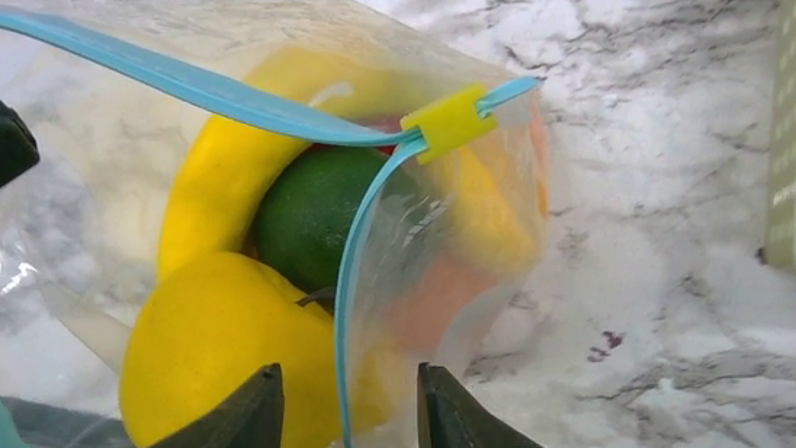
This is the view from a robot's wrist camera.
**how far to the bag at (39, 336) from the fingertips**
~401 millimeters

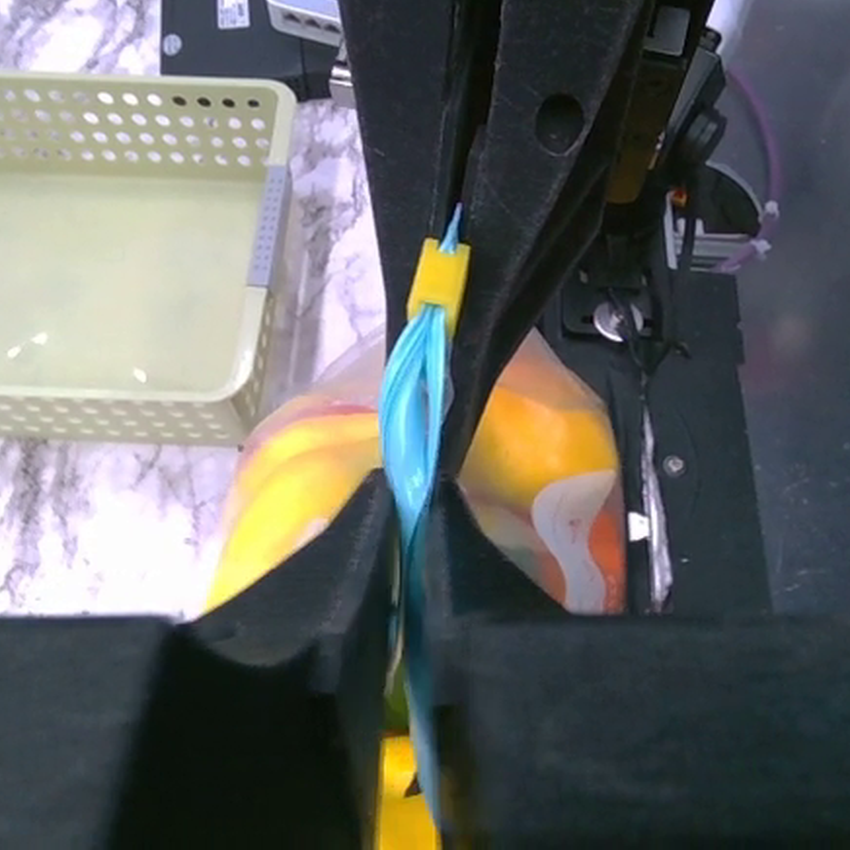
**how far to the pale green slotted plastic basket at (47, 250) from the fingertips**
~439 millimeters

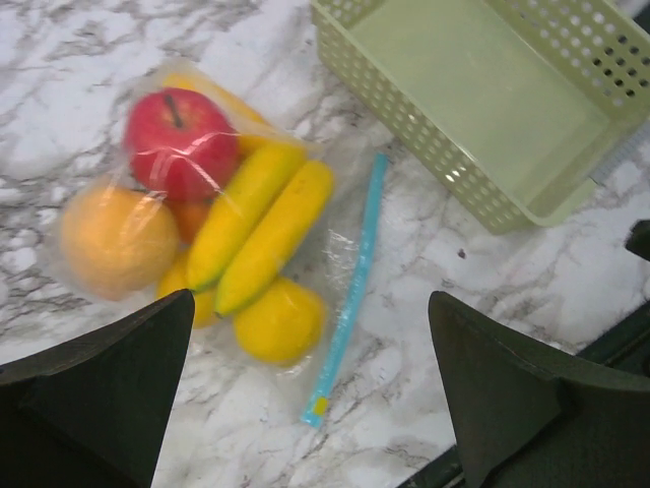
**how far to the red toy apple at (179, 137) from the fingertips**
~162 millimeters

